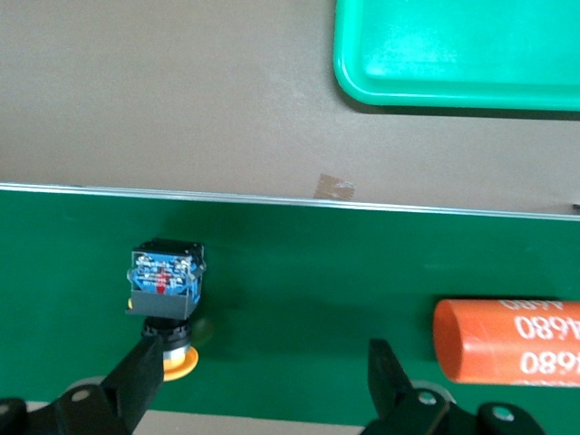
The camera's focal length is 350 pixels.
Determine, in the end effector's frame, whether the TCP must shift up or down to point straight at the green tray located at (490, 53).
up
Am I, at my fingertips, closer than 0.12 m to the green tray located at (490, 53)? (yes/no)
no
